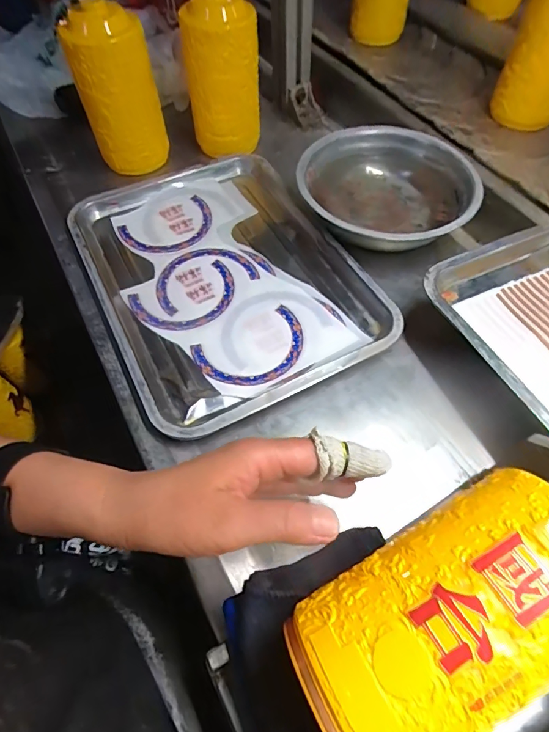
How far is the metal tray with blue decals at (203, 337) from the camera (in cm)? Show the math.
Opposite edges: (145, 415), (392, 301)
Physical size ≈ 30.2 cm
Size in the image = √((392 - 145)² + (415 - 301)²) = 272 px
Focal length ≈ 420 px
Distance = focal length × physical size / size in the image = 420 × 30.2 / 272 = 46.6 cm
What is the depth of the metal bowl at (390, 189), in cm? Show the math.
Opposite edges: (298, 189), (484, 189)
Physical size ≈ 22.2 cm
Size in the image = 484 - 298 = 186 px
Distance = focal length × physical size / size in the image = 420 × 22.2 / 186 = 50.1 cm
